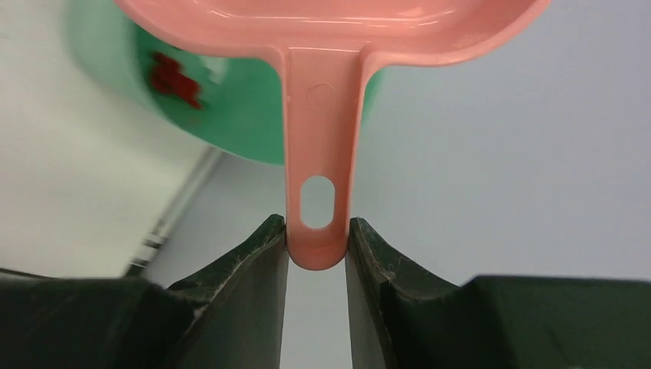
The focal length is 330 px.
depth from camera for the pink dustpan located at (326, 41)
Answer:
Maybe 111 mm.
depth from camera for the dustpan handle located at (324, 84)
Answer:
Maybe 111 mm.
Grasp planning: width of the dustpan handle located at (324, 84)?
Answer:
Somewhere near 25 mm.
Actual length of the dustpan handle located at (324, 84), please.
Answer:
83 mm end to end.
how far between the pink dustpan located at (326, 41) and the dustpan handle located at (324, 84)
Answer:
Straight line: 14 mm.
